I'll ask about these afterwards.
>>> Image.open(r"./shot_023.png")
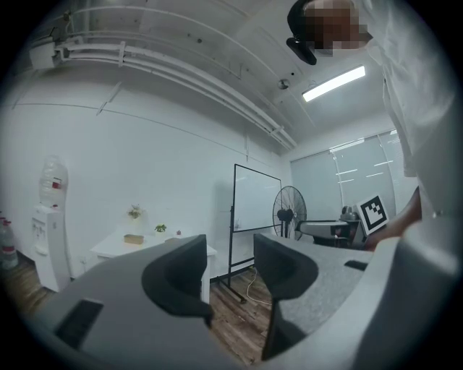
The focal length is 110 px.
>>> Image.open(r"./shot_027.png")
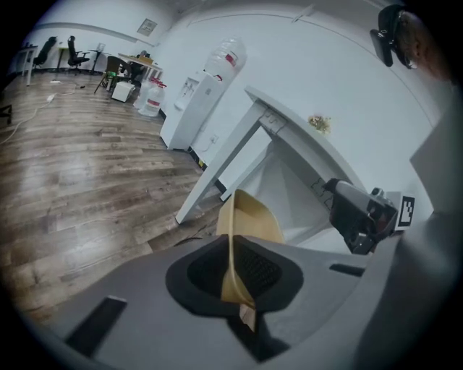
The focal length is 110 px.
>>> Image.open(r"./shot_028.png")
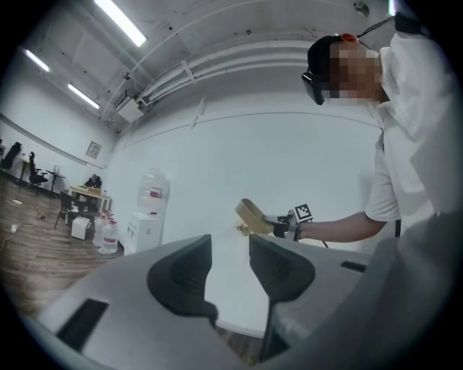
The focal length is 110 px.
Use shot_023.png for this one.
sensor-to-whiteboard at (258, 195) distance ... 1.7 m.
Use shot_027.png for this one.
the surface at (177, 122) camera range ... 0.9 m.
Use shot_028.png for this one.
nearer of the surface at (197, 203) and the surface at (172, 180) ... The surface at (197, 203).
